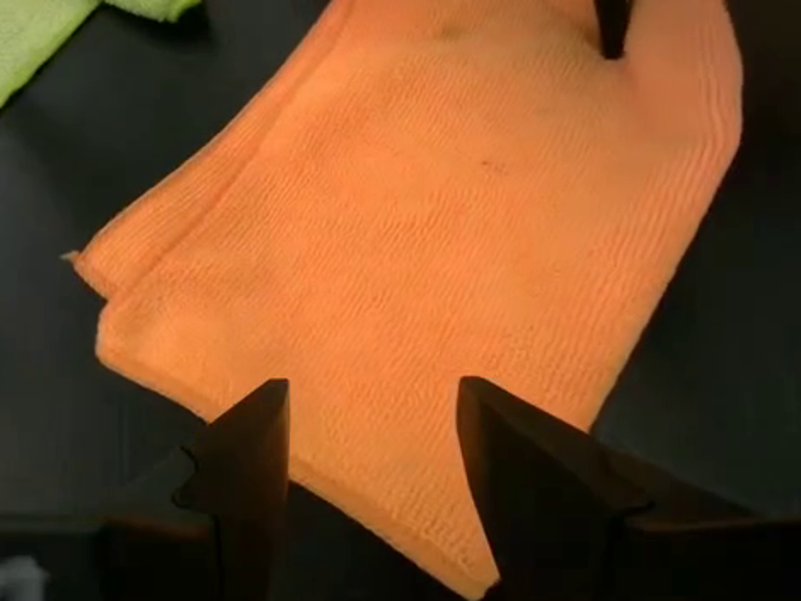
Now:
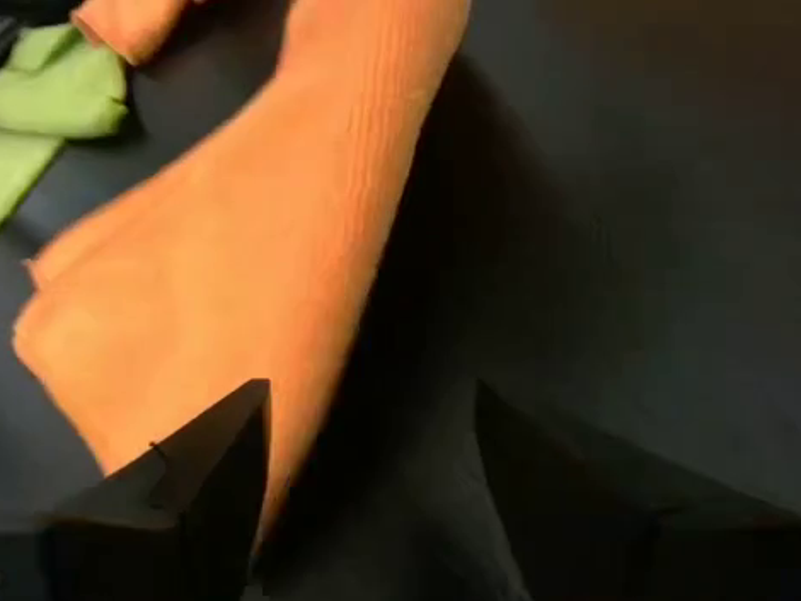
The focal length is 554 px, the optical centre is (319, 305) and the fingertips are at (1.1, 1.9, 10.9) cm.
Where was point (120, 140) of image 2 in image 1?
[182, 33]
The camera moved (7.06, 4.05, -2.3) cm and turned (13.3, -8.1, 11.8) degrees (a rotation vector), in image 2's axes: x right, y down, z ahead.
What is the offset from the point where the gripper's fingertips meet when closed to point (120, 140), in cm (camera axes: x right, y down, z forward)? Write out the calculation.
Same point in image 1: (182, 33)
Lens distortion: small
With the camera's turn undone = (182, 33) rotated by (-13.3, 8.1, -11.8) degrees = (235, 205)
Parallax in x = 235 - 120 = 115 px
Pixels from centre = 235 - 319 = -84 px
Depth = (focal length * move right - pixels from centre * move ahead) / parallax = (554 * 7.06 - (-84) * (-2.3)) / 115 = (3911.24 - 193.2) / 115 = 3718.04 / 115 = 32.3 cm
Right of the camera = (x - centre x) * depth / focal length = (120 - 319) * 32.3 / 554 = -11.6 cm
Down from the camera = (y - centre y) * depth / focal length = (140 - 305) * 32.3 / 554 = -9.6 cm
From the fingertips = (right, down, depth) - fingertips = (-11.6, -9.6, 32.3) - (1.1, 1.9, 10.9) = (-12.7, -11.5, 21.4) cm
Between the fingers? no
